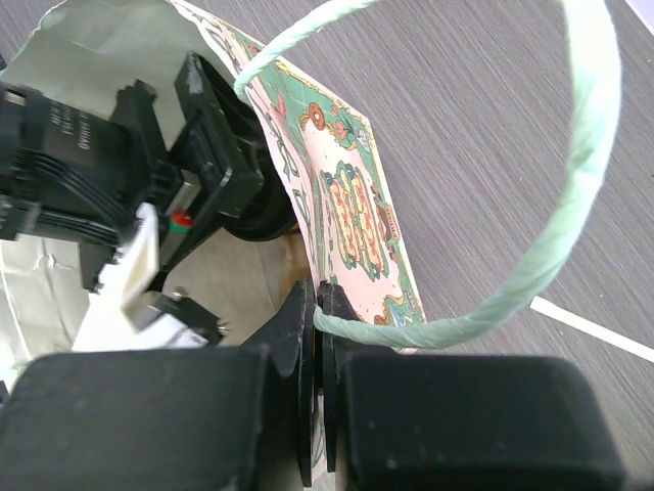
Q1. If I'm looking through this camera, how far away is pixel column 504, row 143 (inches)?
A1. About 18.2 inches from the camera.

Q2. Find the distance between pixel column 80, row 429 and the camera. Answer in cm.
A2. 3.1 centimeters from the camera.

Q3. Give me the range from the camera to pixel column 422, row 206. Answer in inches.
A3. Estimated at 17.5 inches.

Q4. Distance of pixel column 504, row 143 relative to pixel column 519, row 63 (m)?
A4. ~0.110 meters

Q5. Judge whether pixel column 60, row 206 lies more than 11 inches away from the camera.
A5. no

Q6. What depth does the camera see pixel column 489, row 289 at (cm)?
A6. I'd estimate 43.0 centimeters.

